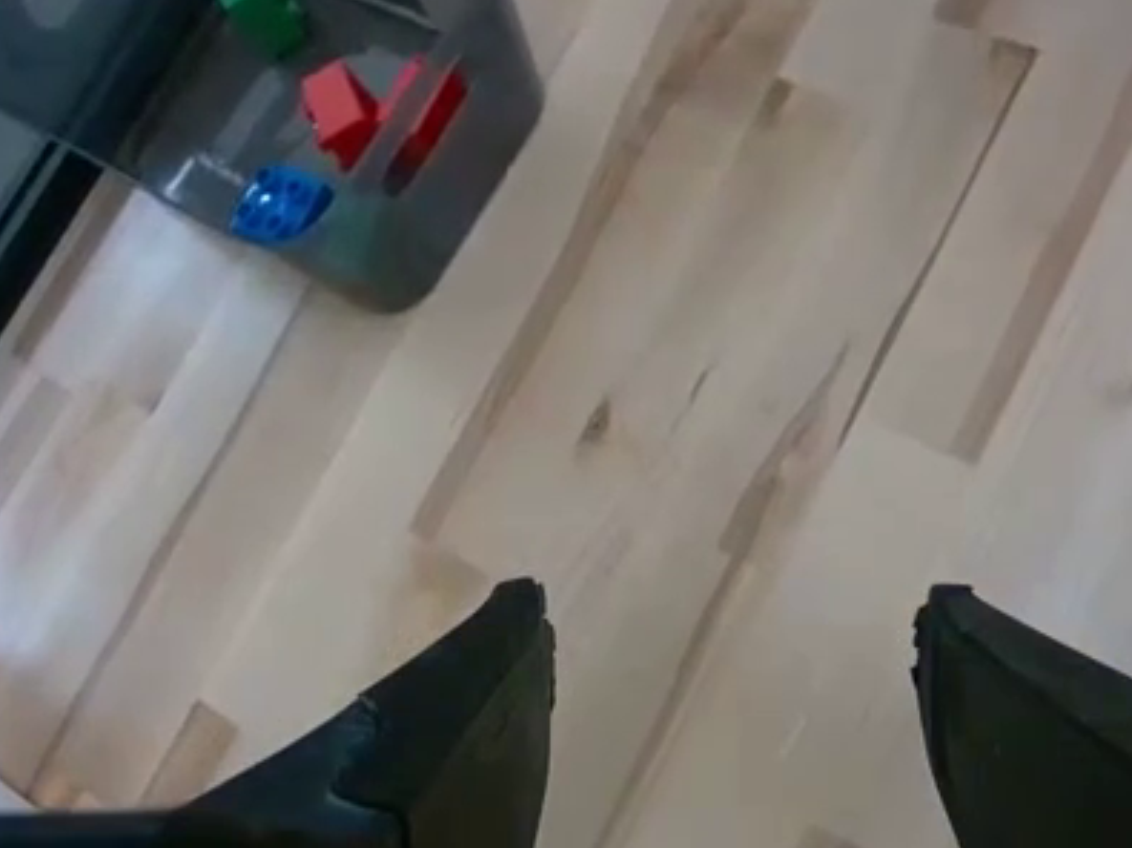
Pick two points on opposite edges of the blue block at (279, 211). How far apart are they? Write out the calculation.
True size ~ 3.4 cm
Edge pixels: (264, 243), (301, 169)
Size in pixels = sqrt((301 - 264)**2 + (243 - 169)**2) = 83 px
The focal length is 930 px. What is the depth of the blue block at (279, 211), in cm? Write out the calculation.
Depth = focal length * true size / size in pixels = 930 * 3.4 / 83 = 38.1 cm
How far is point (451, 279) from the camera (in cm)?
37.4
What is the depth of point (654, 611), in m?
0.326
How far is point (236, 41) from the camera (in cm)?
42.6
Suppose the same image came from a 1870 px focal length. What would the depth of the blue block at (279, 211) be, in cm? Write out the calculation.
Depth = focal length * true size / size in pixels = 1870 * 3.4 / 83 = 76.6 cm
